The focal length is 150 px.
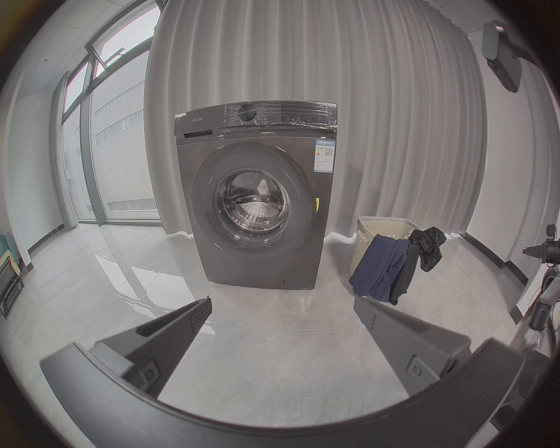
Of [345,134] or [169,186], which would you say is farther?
[169,186]

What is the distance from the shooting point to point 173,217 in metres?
1.21

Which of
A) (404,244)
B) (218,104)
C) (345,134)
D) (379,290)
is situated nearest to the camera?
(404,244)

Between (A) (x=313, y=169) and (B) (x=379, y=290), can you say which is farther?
(B) (x=379, y=290)

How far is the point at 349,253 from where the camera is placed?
1074 millimetres

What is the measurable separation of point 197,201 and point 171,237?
3.217ft

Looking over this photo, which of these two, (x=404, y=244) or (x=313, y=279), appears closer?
(x=404, y=244)

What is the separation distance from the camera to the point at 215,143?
474 millimetres

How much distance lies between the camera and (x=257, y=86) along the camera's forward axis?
2.539ft

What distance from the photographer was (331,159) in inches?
18.99

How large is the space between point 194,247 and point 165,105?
1.14 m

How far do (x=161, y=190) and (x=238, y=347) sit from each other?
1.28 m

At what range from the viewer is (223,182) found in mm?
545

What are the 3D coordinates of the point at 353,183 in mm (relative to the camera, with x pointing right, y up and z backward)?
(561, 307, -1062)

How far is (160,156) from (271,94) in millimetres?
965

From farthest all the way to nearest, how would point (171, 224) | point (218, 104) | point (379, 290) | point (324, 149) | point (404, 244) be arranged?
1. point (171, 224)
2. point (218, 104)
3. point (379, 290)
4. point (404, 244)
5. point (324, 149)

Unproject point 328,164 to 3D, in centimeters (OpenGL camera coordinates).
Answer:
(16.7, 20.4, -49.0)

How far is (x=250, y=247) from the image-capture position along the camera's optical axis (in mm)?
658

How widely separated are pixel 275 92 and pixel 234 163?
2.199ft

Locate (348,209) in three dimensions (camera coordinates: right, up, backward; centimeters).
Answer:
(55.3, 11.8, -115.8)

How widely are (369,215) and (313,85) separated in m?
1.05

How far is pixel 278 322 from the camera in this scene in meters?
0.61

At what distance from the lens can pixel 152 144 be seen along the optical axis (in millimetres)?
892
